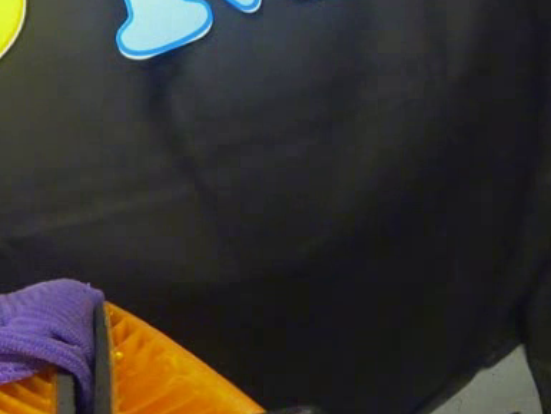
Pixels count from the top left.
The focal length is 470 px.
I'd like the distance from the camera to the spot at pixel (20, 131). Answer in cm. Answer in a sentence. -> The spot at pixel (20, 131) is at a depth of 48.3 cm.
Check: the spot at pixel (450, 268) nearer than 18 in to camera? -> No
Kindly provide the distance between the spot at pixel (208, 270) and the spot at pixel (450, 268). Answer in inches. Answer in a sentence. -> The segment joining the spot at pixel (208, 270) and the spot at pixel (450, 268) has a length of 15.8 in.
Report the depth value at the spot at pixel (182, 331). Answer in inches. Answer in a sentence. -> The distance from the camera to the spot at pixel (182, 331) is 22.5 in.
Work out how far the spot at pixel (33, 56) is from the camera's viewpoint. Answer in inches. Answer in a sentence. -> The spot at pixel (33, 56) has a depth from the camera of 18.2 in.
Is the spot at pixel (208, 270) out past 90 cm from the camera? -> No
